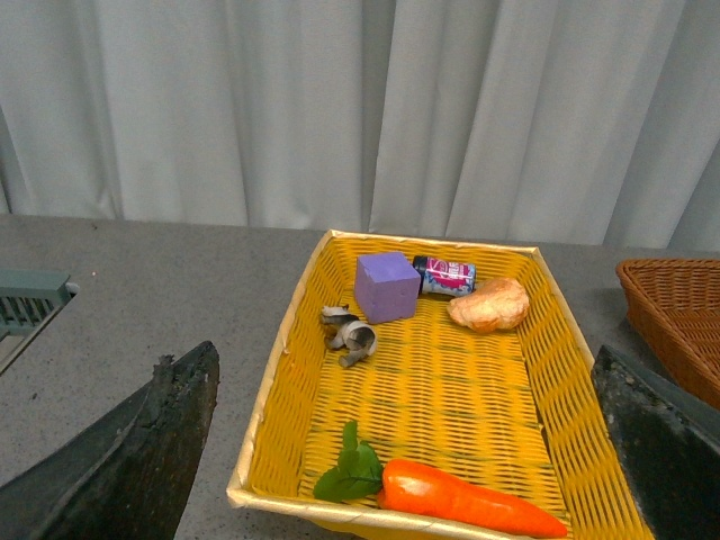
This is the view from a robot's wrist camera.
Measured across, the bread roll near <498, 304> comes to 5 centimetres.
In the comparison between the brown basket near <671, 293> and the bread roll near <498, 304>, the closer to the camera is the bread roll.
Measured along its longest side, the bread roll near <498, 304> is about 8 centimetres.
